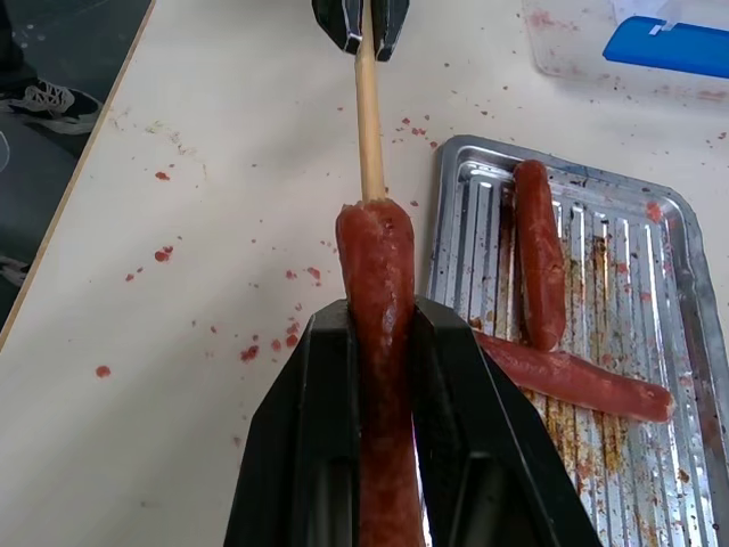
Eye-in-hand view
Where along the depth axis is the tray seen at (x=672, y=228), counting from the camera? 9.2 inches
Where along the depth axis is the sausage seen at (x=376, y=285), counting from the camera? 3.4 inches
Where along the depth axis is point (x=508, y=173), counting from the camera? 9.0 inches
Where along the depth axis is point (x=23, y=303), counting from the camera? 6.5 inches
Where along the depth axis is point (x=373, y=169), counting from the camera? 3.9 inches
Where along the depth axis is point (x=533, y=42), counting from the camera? 10.9 inches
